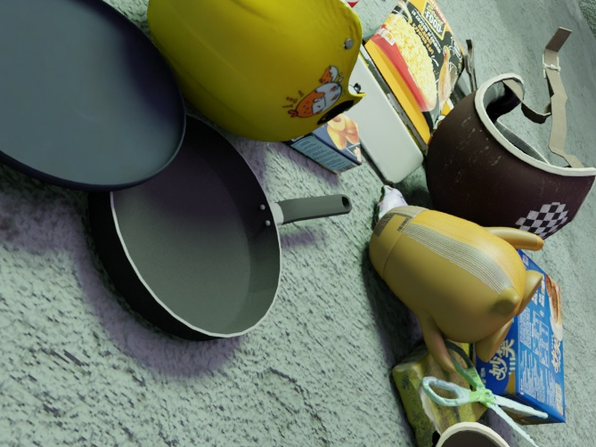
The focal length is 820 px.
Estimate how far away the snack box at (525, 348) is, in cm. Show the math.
Edge pixels: (519, 251), (523, 424)
Actual size across the view ≈ 23.5 cm
Apparent size = sqrt((523 - 519)^2 + (424 - 251)^2) = 173 px
Depth = focal length * actual size / apparent size = 820 * 23.5 / 173 = 111.4 cm
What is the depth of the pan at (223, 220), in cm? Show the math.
Edge pixels: (87, 216), (350, 203)
Actual size across the view ≈ 24.9 cm
Apparent size = sqrt((350 - 87)^2 + (216 - 203)^2) = 263 px
Depth = focal length * actual size / apparent size = 820 * 24.9 / 263 = 77.6 cm
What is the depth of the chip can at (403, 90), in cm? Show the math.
Edge pixels: (445, 48), (424, 145)
Actual size across the view ≈ 15.0 cm
Apparent size = sqrt((445 - 424)^2 + (145 - 48)^2) = 99 px
Depth = focal length * actual size / apparent size = 820 * 15.0 / 99 = 124.2 cm
